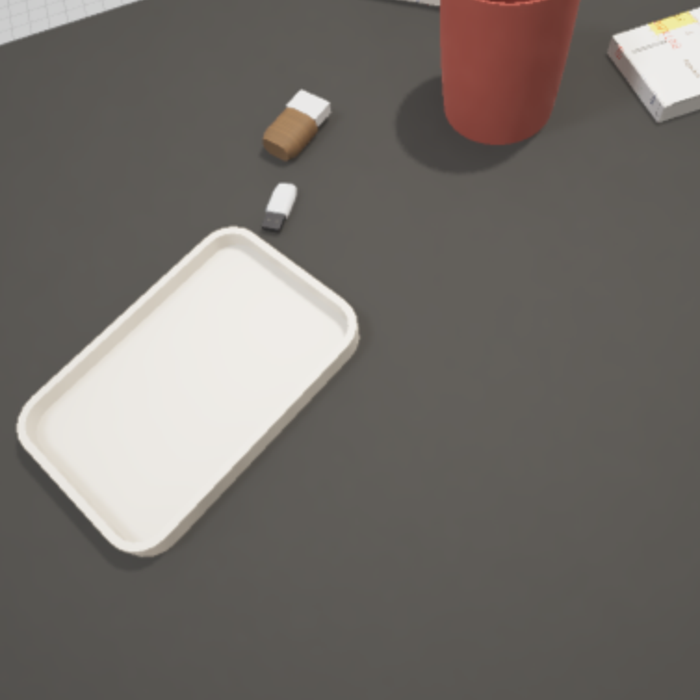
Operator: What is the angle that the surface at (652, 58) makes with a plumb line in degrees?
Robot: 90
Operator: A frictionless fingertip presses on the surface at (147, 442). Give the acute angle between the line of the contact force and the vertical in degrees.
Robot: 0
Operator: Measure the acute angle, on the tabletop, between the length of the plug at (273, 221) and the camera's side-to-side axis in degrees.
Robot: 74
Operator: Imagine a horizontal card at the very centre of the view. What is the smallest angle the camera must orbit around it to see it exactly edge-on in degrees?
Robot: 64
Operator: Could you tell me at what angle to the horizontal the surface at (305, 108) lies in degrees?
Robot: 7
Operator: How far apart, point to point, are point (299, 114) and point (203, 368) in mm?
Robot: 183
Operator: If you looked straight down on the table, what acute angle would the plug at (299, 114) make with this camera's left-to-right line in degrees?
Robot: 55
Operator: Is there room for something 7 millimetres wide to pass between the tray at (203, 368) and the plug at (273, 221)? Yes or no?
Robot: yes
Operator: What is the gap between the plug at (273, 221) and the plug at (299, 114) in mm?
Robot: 21
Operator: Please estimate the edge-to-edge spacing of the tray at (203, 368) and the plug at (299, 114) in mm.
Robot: 65
